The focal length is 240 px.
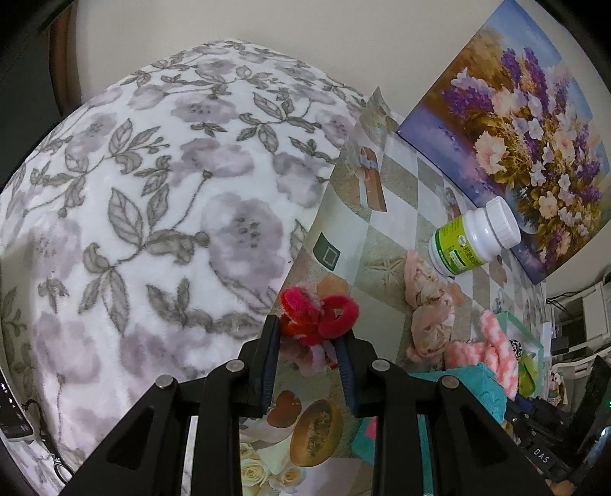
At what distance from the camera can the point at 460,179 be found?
334mm

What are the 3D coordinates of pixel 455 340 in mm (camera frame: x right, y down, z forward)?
(167, 87, 211)

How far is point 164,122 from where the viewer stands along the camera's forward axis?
0.170 metres

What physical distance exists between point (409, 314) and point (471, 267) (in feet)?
0.297

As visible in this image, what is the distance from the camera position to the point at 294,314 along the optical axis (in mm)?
107

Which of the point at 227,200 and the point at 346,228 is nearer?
the point at 227,200

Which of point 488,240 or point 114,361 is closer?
point 114,361

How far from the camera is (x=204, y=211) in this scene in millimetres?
158

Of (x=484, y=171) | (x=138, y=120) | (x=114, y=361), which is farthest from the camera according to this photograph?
(x=484, y=171)

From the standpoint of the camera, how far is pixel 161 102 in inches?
6.95

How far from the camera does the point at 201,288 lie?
140 mm

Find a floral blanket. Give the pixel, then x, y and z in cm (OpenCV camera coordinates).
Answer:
(152, 210), at (-11.1, -3.8, 14.2)

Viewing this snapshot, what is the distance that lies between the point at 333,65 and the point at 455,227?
1.186 feet

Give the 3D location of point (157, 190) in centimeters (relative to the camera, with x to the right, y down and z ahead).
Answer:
(-11.3, -5.5, 14.8)

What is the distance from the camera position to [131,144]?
0.492ft

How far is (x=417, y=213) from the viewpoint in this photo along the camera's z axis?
0.255 metres

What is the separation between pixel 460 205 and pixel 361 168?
0.710 ft

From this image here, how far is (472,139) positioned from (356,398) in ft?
1.369
